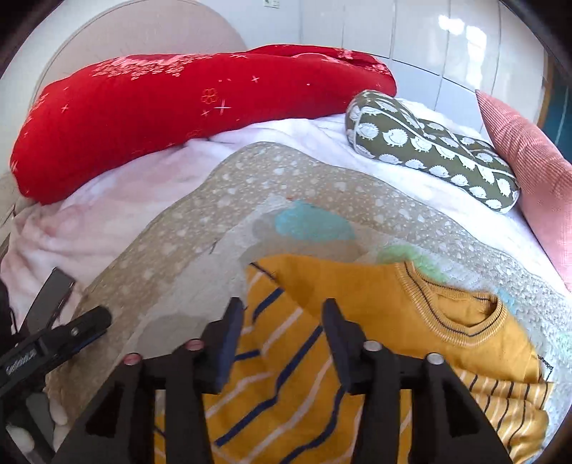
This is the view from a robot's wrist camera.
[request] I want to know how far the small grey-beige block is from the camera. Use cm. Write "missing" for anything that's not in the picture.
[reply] missing
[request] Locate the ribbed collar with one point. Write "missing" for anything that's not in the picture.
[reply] <461, 314>
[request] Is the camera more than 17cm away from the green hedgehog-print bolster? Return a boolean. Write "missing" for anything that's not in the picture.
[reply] true
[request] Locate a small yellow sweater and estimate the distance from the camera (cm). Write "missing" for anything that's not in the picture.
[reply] <358, 303>, 17.8cm
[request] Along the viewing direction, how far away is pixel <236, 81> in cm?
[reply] 32.6cm
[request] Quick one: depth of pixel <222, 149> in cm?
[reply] 35.7cm
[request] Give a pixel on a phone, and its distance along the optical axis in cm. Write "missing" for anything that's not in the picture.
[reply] missing
